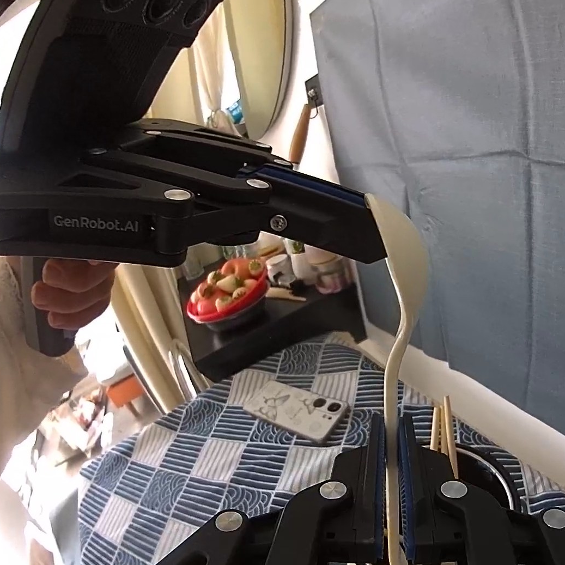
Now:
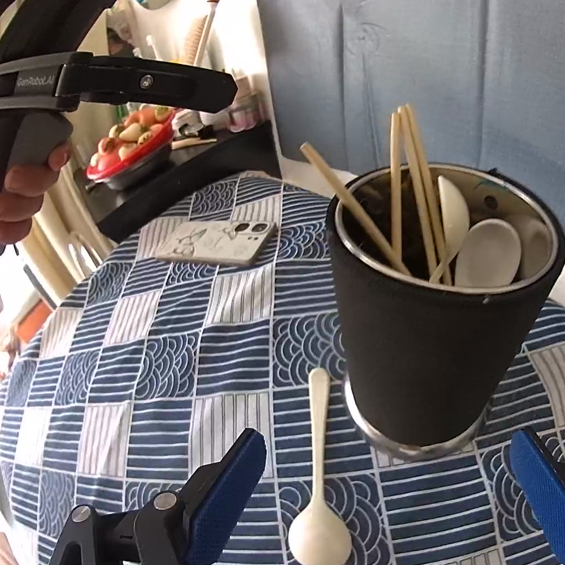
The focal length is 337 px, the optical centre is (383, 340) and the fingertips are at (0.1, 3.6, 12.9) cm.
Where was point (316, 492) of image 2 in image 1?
out of view
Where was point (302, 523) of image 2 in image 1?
out of view
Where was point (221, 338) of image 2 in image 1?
[288, 503]
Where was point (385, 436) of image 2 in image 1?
out of view
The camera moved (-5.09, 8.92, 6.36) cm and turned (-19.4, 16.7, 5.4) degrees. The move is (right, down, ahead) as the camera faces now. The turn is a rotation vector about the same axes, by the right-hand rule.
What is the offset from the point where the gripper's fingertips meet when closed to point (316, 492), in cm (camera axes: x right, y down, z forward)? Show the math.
Same point in image 1: out of view, so can't triangulate
Depth ≈ 20.8 cm
Right of the camera ≈ -4.5 cm
Down from the camera ≈ 10.3 cm
From the fingertips = (right, down, depth) - fingertips = (-4.5, 10.3, 20.8) - (0.1, 3.6, 12.9) = (-4.6, 6.7, 7.9) cm
Is that point where the fingertips would close? no
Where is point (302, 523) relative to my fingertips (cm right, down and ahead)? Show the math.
Same point in image 1: out of view, so can't triangulate
Depth ≈ 19.2 cm
Right of the camera ≈ -5.3 cm
Down from the camera ≈ 12.0 cm
From the fingertips = (right, down, depth) - fingertips = (-5.3, 12.0, 19.2) - (0.1, 3.6, 12.9) = (-5.4, 8.4, 6.3) cm
Is that point where the fingertips would close? no
